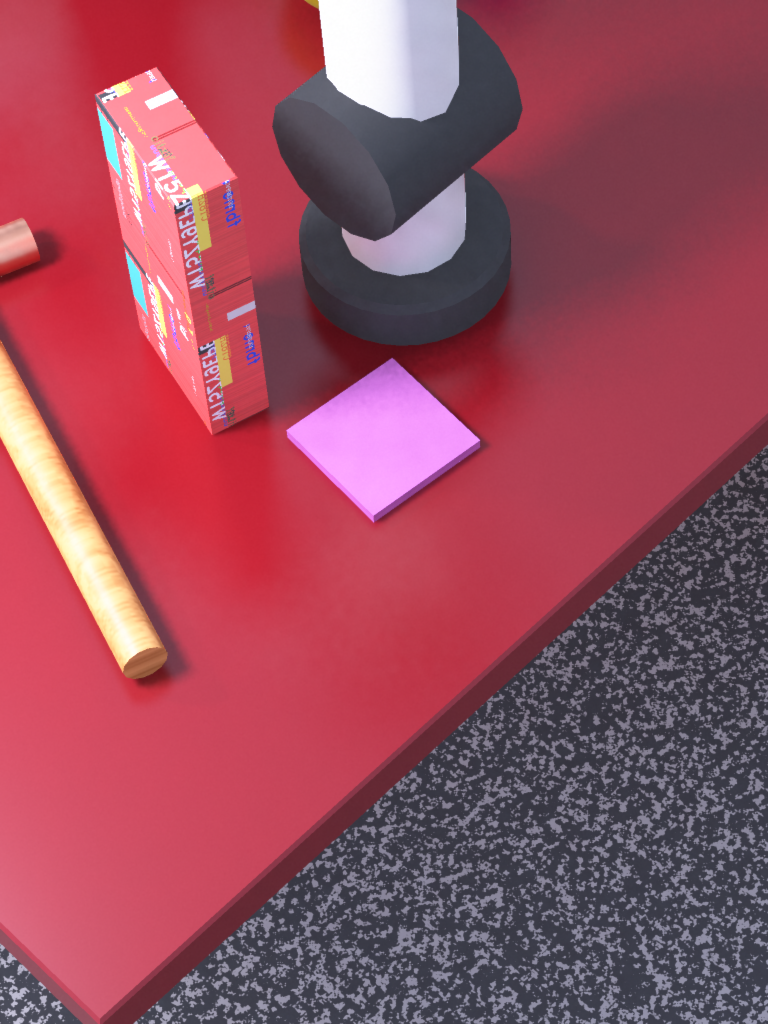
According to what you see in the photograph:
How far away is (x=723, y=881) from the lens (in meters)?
2.100

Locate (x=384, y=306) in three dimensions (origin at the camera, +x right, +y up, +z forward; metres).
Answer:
(0.000, 0.112, 1.503)

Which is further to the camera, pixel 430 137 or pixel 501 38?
pixel 501 38

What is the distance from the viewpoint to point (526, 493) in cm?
147.0

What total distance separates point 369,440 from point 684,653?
0.785 metres

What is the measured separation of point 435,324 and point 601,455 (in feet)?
0.391

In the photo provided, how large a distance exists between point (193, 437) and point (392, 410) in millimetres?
110

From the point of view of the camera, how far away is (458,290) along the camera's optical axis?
1.505 meters

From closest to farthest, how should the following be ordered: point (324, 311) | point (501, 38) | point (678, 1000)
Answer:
point (324, 311), point (501, 38), point (678, 1000)

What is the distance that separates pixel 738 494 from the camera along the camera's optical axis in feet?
7.543

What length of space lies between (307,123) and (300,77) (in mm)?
228

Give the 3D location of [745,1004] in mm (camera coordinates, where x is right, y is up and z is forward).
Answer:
(269, -366, 2042)

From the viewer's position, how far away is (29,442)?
147.3 centimetres

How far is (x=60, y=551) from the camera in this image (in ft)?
4.745

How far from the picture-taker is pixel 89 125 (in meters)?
1.634

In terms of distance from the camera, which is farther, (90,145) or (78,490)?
(90,145)

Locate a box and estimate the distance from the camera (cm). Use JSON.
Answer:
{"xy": [185, 248], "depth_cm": 137.1}

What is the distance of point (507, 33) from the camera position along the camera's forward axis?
1.660 meters
